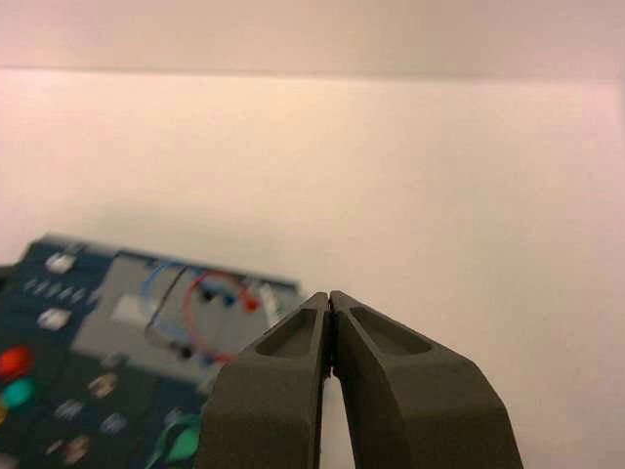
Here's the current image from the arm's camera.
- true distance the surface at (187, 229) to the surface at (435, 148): 349 mm
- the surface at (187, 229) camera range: 546 mm
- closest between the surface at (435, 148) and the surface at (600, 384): the surface at (600, 384)
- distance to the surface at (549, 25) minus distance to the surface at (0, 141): -134 mm
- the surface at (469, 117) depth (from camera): 583 mm
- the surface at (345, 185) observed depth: 552 mm
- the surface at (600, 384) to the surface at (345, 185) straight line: 350 mm
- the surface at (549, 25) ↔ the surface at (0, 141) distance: 835 mm
